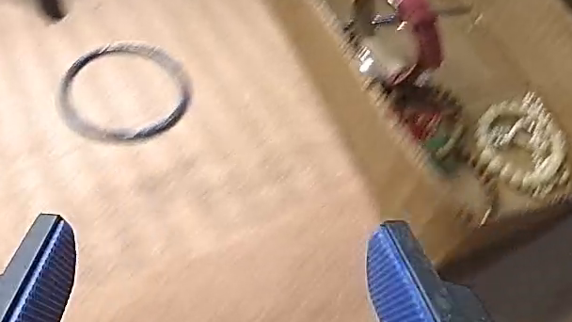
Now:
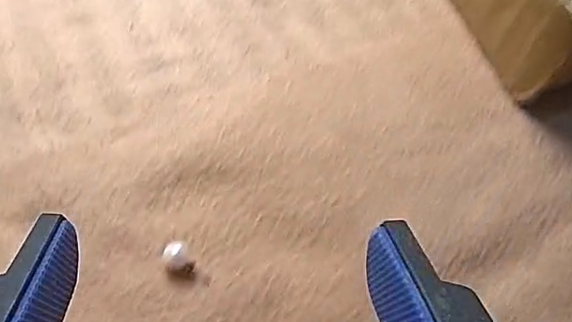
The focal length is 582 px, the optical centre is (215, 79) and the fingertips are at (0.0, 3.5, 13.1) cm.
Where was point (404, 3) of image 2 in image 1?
[300, 173]
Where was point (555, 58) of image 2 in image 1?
[448, 241]
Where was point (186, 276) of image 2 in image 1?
out of view
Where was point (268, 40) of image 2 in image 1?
[150, 231]
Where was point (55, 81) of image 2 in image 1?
out of view
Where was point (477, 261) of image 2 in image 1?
out of view
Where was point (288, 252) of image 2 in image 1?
out of view
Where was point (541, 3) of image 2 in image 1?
[427, 192]
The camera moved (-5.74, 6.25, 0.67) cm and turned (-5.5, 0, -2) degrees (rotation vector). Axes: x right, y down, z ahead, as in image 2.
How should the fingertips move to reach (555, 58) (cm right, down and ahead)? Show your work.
In image 1: (448, 241)
Lens distortion: too large to triangulate
Estimated depth ~ 23.9 cm
Right of the camera ~ 15.9 cm
Down from the camera ~ -1.0 cm
From the fingertips = (right, down, depth) - fingertips = (15.9, -1.0, 23.9) - (0.0, 3.5, 13.1) = (15.9, -4.5, 10.8) cm
If I closed now, would that point be between the fingertips? no
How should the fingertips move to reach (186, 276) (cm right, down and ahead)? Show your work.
In image 1: out of view, so can't triangulate
Estimated depth ~ 19.6 cm
Right of the camera ~ -1.0 cm
Down from the camera ~ 6.9 cm
From the fingertips = (right, down, depth) - fingertips = (-1.0, 6.9, 19.6) - (0.0, 3.5, 13.1) = (-1.0, 3.4, 6.5) cm
If I closed now, would that point be between the fingertips? no
